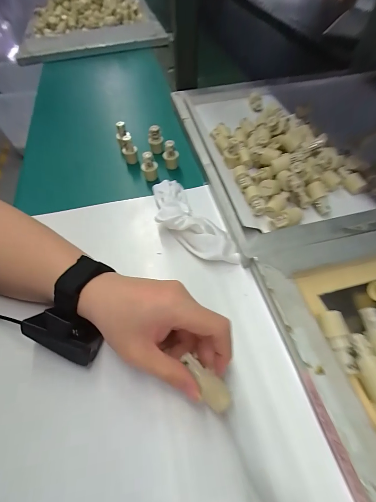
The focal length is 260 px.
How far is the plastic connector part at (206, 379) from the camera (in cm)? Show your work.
Edges: (189, 353), (222, 413)
True size ≈ 5.8 cm
Size in pixels = √((222 − 189)² + (413 − 353)²) = 68 px
Depth = focal length × true size ÷ size in pixels = 260 × 5.8 ÷ 68 = 22.2 cm
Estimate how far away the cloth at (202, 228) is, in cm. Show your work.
Edges: (158, 183), (236, 264)
True size ≈ 14.6 cm
Size in pixels = √((236 − 158)² + (264 − 183)²) = 112 px
Depth = focal length × true size ÷ size in pixels = 260 × 14.6 ÷ 112 = 33.9 cm
